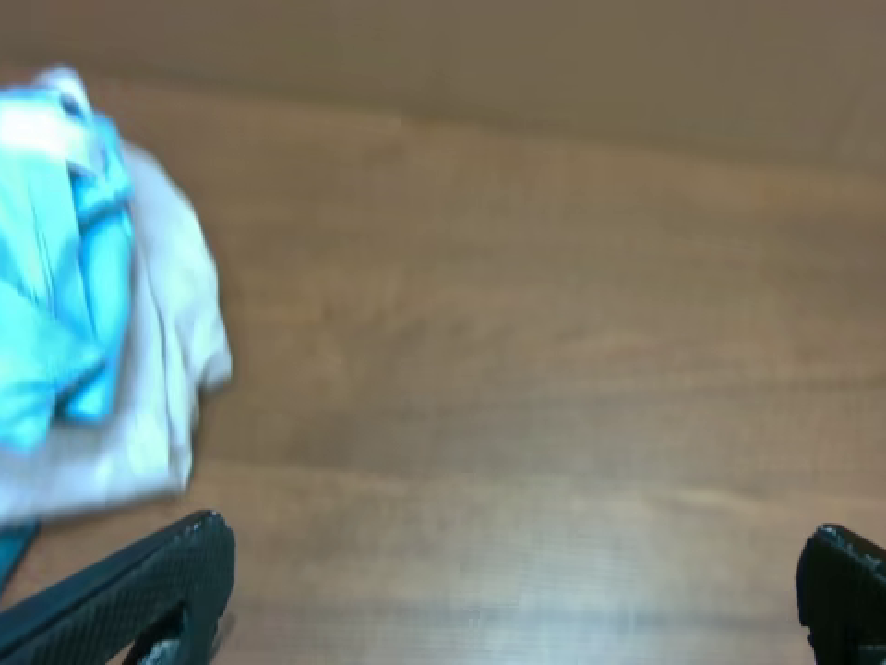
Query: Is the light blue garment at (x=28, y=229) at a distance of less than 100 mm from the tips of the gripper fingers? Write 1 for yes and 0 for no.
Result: 0
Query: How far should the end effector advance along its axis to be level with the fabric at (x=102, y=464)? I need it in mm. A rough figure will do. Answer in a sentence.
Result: The approach depth from the fingertips to the fabric at (x=102, y=464) is about 161 mm.
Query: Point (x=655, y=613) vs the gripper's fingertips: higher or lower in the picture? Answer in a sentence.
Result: Point (x=655, y=613) is lower in the picture.
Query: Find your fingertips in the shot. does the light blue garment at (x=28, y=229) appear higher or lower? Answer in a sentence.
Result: In the shot, the light blue garment at (x=28, y=229) appears higher than the fingertips.
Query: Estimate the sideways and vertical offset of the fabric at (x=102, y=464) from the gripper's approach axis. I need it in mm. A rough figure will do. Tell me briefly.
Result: Shift 204 mm to the left and 112 mm down.
